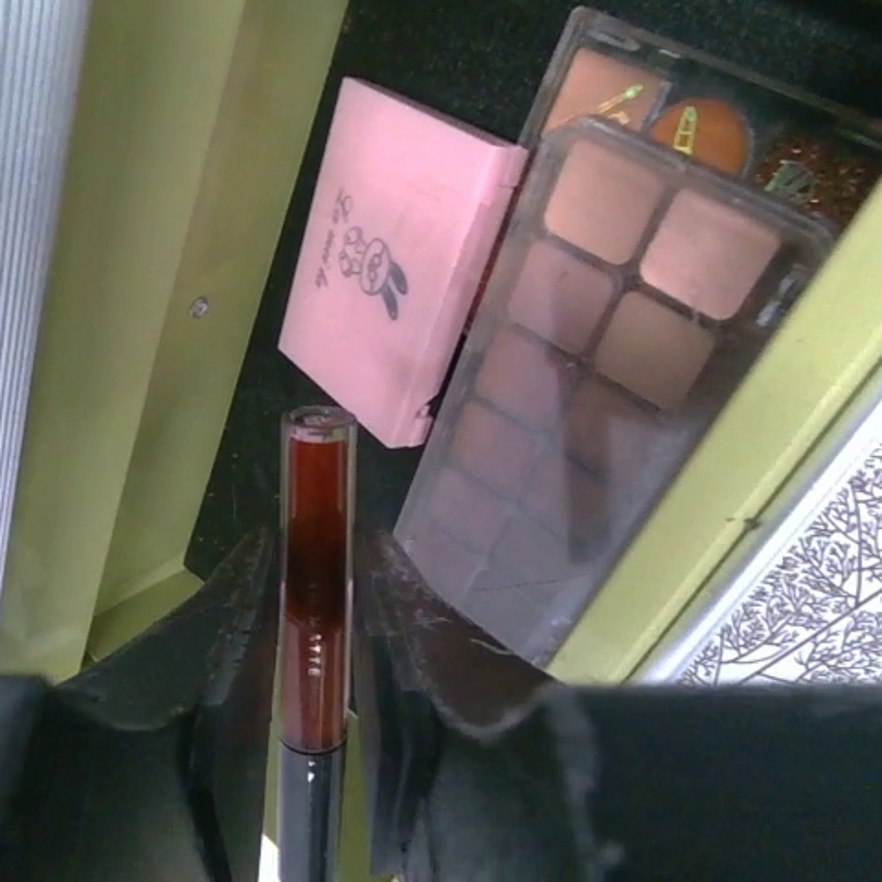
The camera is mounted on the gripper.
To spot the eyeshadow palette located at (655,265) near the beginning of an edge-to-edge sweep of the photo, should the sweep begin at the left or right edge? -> right
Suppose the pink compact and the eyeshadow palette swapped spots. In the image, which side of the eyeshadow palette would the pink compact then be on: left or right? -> right
